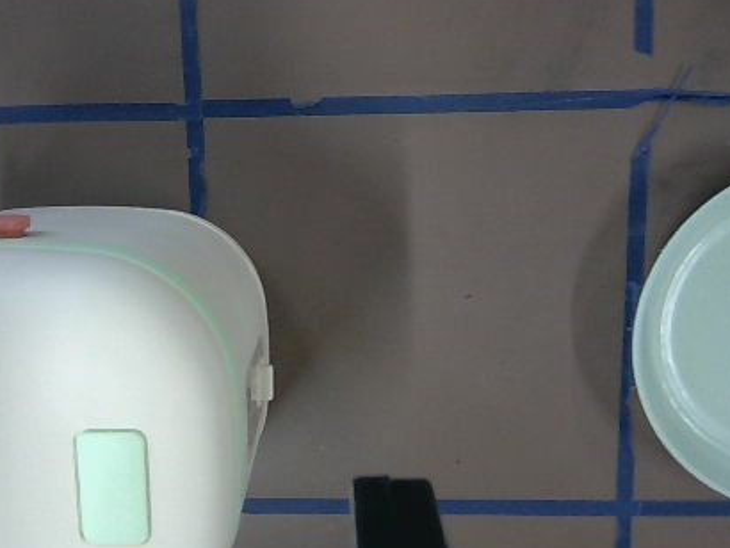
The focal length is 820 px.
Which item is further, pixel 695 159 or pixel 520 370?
pixel 520 370

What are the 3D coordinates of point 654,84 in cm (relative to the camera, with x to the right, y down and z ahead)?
(15.6, -10.3, 44.5)

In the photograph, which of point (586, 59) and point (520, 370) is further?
point (520, 370)

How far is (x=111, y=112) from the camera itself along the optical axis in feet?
1.484

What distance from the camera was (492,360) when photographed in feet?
1.581

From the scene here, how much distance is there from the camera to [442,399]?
19.21 inches

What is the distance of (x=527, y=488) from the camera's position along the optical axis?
0.500 m

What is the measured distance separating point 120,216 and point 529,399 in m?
0.253

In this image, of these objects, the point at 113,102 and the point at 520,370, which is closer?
the point at 113,102

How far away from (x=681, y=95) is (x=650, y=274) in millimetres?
99

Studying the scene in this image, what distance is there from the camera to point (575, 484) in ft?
1.635

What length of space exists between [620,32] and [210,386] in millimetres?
290

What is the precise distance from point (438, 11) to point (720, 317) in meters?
0.230

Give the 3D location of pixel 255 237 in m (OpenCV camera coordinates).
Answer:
(-0.063, -0.021, 0.468)

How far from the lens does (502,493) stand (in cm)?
50.1

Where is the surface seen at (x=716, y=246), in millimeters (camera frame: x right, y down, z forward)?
(191, -15, 454)

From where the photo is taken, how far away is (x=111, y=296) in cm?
29.7

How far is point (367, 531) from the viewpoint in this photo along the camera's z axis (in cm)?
13.9

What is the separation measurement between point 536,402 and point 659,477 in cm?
8.6

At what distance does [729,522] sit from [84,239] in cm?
40.4

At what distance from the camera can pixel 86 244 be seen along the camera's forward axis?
318 mm
